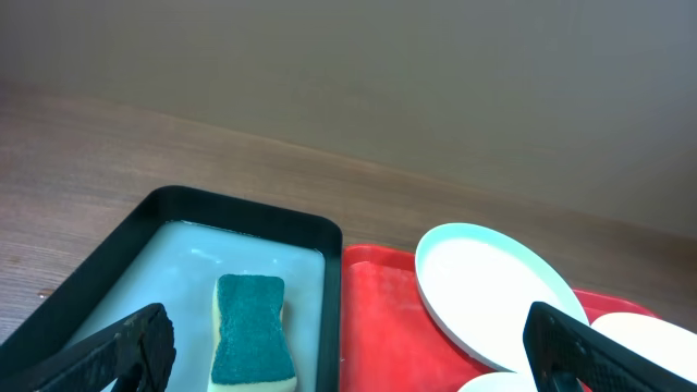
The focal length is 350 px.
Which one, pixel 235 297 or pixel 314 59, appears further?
pixel 314 59

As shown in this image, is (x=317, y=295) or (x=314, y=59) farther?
(x=314, y=59)

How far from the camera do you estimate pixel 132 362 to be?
0.261ft

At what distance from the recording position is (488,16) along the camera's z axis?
0.510 m

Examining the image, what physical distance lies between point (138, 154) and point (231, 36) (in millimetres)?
219

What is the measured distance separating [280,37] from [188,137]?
0.673 feet

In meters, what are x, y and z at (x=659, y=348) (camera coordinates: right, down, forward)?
(0.326, 0.160, 0.368)

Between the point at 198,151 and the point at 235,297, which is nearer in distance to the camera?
the point at 235,297

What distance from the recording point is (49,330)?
0.217 metres

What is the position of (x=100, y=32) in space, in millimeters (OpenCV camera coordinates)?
(-371, -246, 521)

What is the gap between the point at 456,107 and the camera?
582 mm

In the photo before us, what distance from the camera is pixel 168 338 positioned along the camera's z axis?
9.5 centimetres

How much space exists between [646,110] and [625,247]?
234mm

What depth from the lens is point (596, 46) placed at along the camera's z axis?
1.737 feet

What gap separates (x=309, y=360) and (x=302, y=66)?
0.434 m

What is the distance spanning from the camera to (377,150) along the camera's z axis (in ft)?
2.056

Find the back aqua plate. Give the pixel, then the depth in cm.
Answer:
(496,289), 40.0 cm

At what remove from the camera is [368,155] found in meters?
0.631
